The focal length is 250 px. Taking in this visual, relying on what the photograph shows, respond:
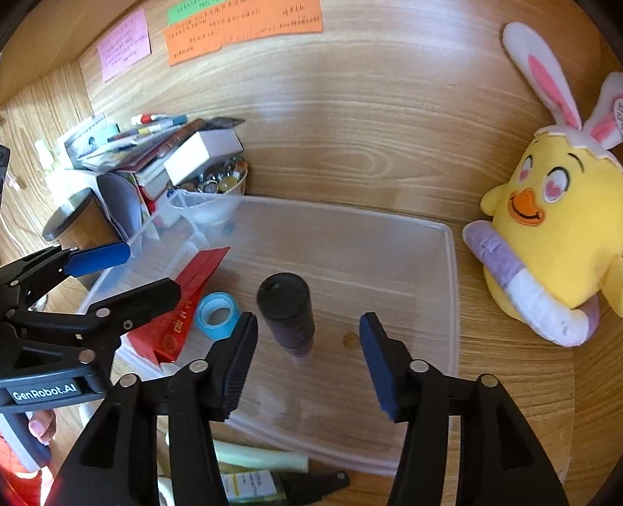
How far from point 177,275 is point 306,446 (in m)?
0.20

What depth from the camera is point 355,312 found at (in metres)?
0.21

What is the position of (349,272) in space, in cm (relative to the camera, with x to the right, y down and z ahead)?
(3.5, 1.8, 23.0)

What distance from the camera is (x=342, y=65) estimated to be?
192mm

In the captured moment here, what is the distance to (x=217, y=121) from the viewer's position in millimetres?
235

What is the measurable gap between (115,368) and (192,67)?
361 millimetres

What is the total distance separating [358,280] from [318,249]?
4.8cm

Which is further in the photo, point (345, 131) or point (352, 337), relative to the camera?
point (345, 131)

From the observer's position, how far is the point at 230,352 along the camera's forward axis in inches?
3.28

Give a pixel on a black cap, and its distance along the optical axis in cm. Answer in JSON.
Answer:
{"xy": [288, 313], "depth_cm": 11.1}

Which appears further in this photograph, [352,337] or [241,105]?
[241,105]

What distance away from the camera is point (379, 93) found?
0.20m

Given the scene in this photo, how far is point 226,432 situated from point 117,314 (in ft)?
0.41

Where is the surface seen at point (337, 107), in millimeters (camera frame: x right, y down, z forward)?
(28, -155, 228)

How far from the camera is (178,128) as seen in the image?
0.825 ft

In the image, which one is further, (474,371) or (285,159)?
(285,159)

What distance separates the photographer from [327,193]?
1.018 feet

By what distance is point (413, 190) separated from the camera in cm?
27.0
